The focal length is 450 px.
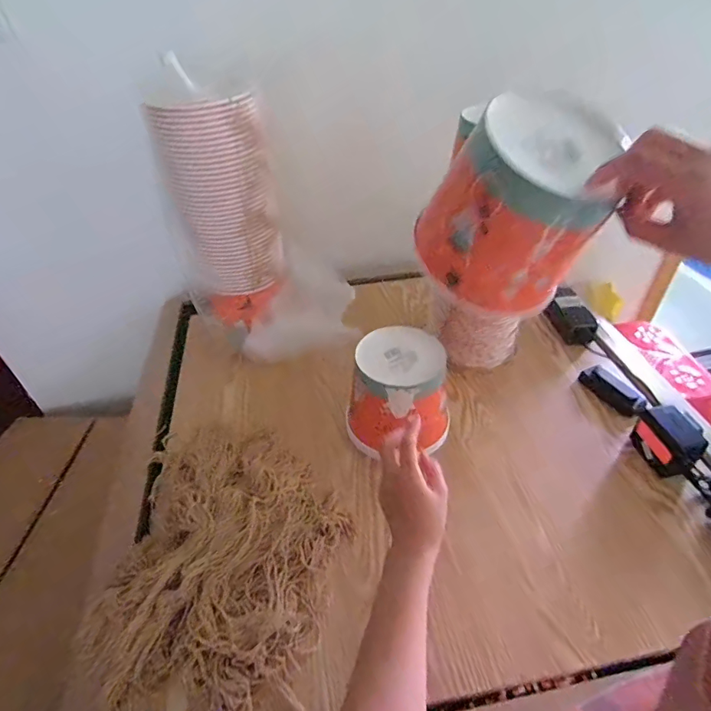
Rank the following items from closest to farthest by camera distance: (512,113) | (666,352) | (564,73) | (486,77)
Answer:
(512,113)
(564,73)
(486,77)
(666,352)

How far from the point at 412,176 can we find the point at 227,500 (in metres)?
0.651

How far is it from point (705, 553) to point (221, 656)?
1.965 ft

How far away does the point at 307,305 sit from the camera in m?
0.897

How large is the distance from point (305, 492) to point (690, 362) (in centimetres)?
99.2

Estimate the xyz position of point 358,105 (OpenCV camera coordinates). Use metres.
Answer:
(0.006, -0.449, 0.806)

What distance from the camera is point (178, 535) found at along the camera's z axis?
1.816 ft

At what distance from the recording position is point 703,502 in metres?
0.610

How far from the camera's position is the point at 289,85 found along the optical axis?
801 millimetres

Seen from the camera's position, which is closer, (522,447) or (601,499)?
(601,499)

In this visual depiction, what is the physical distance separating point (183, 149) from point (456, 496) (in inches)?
25.00

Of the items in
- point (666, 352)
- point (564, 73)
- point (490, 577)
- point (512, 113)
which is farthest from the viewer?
point (666, 352)

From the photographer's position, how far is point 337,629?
52.5cm

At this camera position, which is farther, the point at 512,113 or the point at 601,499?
the point at 601,499

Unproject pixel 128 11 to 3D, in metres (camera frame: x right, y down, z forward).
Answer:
(-0.364, -0.552, 0.720)

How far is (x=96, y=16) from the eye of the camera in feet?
2.341

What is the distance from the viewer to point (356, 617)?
54.0 centimetres

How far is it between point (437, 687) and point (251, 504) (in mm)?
291

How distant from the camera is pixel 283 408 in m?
0.777

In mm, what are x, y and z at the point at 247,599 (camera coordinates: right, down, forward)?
(-122, 274, 505)

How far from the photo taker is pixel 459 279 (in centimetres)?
41.9

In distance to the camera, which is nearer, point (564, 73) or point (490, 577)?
point (490, 577)

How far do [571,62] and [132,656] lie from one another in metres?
0.912
